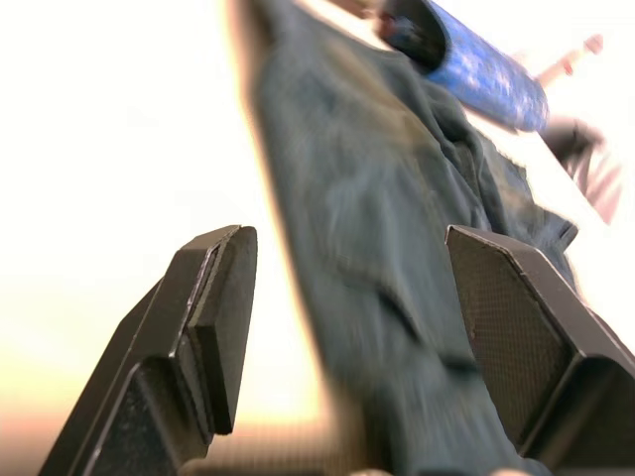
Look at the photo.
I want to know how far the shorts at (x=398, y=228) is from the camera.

278 millimetres.

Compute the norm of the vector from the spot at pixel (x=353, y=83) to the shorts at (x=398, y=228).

175 millimetres.

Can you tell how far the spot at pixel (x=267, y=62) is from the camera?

293 millimetres.

